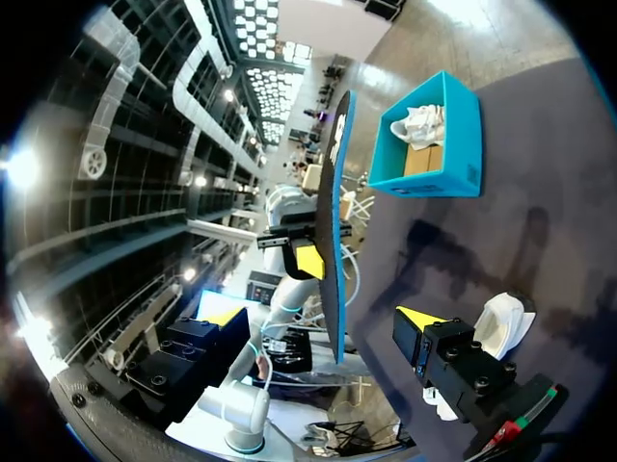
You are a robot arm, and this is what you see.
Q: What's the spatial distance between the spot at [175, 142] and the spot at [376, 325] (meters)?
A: The distance of the spot at [175, 142] from the spot at [376, 325] is about 5.87 m.
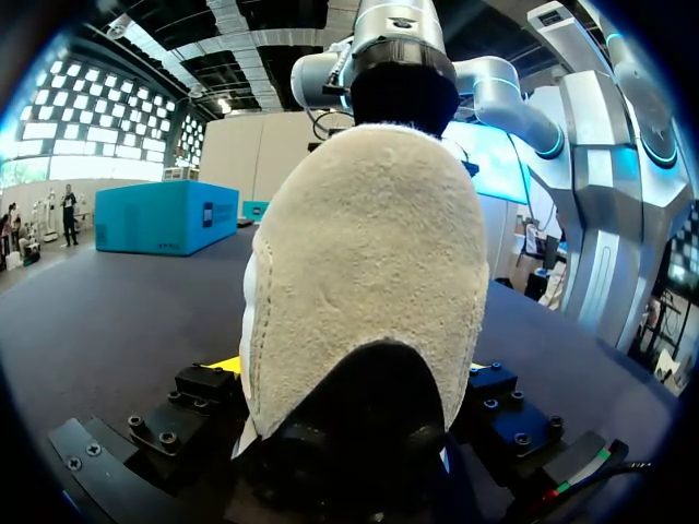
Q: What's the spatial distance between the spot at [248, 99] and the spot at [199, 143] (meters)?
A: The distance of the spot at [248, 99] from the spot at [199, 143] is about 1.66 m.
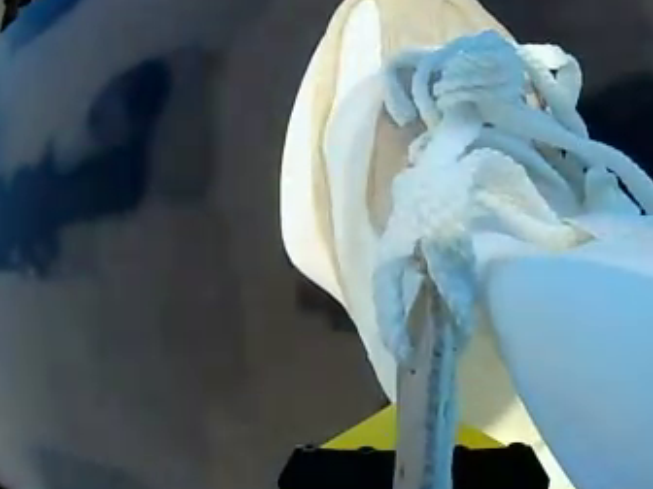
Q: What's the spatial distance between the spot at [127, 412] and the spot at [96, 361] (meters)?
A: The distance of the spot at [127, 412] from the spot at [96, 361] is about 0.05 m.
